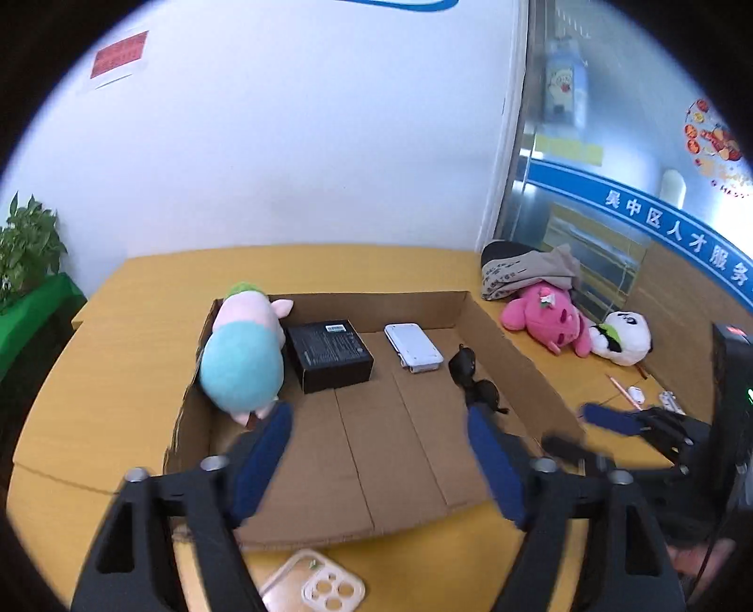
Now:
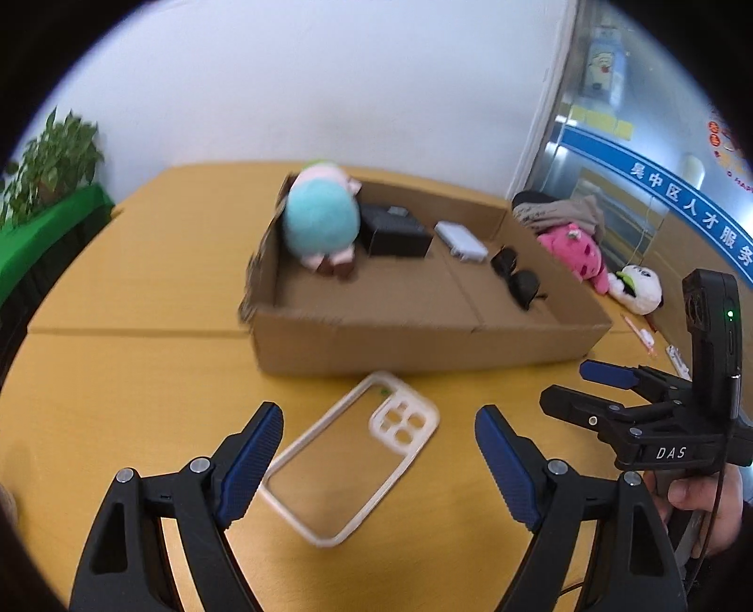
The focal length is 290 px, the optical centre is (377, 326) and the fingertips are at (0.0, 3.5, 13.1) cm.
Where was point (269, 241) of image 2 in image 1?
[188, 414]
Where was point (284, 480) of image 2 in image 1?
out of view
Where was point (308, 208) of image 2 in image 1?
[222, 373]
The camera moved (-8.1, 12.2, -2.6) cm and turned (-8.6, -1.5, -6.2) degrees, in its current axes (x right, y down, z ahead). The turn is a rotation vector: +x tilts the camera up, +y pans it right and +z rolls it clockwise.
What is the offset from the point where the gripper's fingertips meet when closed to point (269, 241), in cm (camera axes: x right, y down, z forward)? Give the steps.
In image 1: (188, 414)
Lens distortion: too large to triangulate
Estimated depth ≈ 27.2 cm
Right of the camera ≈ -11.0 cm
Down from the camera ≈ -8.6 cm
Offset = (right, down, depth) − fingertips = (-11.0, -8.6, 27.2) − (0.0, 3.5, 13.1) = (-11.0, -12.1, 14.1) cm
If I closed now, would that point be between the fingertips? no
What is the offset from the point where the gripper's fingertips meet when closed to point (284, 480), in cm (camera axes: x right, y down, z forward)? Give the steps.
In image 1: out of view, so can't triangulate
Estimated depth ≈ 18.3 cm
Right of the camera ≈ -6.8 cm
Down from the camera ≈ 11.3 cm
Offset = (right, down, depth) − fingertips = (-6.8, 11.3, 18.3) − (0.0, 3.5, 13.1) = (-6.8, 7.8, 5.2) cm
If I closed now, would that point be between the fingertips? no
